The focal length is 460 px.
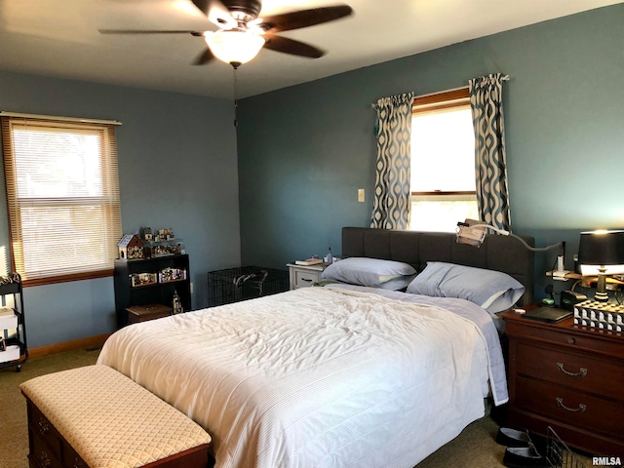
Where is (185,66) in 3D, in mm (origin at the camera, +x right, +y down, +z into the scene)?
(-1089, -1442, 3979)

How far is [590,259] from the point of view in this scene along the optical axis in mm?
2510

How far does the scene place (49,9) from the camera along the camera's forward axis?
267cm

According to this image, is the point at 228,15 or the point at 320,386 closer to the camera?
the point at 320,386

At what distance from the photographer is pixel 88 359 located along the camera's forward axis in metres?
4.18

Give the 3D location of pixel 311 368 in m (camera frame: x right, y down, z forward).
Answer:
(0.00, 0.58, 1.98)

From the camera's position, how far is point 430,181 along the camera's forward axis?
3.81m

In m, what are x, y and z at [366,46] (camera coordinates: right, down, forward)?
(0.41, -1.42, 3.49)

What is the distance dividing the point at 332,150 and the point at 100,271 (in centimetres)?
260

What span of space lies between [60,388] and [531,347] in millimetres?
2504

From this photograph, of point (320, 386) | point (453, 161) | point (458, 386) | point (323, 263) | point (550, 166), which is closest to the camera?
point (320, 386)

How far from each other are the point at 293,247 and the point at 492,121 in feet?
8.02

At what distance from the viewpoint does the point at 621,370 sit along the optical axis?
2.32 m

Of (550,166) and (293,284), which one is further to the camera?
(293,284)

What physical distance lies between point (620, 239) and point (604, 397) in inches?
32.8

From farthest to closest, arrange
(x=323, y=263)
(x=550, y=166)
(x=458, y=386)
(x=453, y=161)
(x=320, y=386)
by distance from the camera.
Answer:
1. (x=323, y=263)
2. (x=453, y=161)
3. (x=550, y=166)
4. (x=458, y=386)
5. (x=320, y=386)

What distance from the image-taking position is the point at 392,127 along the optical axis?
3.90m

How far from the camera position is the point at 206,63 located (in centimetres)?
383

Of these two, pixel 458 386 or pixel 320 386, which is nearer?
pixel 320 386

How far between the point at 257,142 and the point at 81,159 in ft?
6.06

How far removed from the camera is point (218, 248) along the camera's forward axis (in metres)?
5.49

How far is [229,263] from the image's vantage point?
5.60 metres

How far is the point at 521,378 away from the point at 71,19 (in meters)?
3.47
